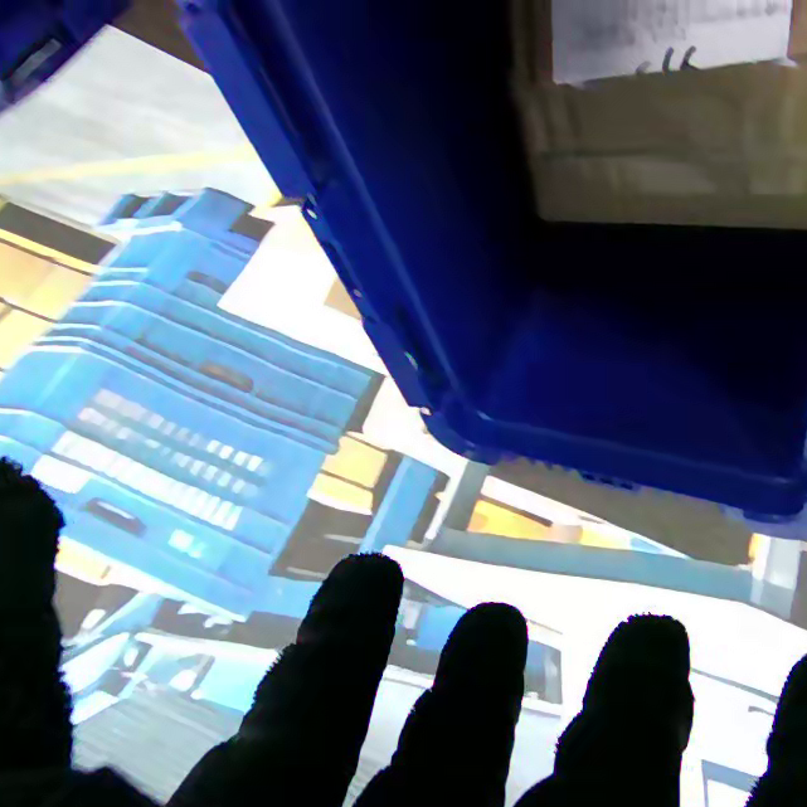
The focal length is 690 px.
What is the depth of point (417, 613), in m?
0.353
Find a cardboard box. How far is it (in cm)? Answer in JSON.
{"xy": [694, 146], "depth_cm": 27.0}
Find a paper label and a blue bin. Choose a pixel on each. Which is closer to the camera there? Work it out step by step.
Paper label: pixel (593, 42), depth ~ 23.4 cm
Blue bin: pixel (689, 360), depth ~ 33.1 cm
Comparison: 23.4 < 33.1
Closer to the camera: paper label
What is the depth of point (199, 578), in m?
0.345
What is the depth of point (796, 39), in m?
0.218
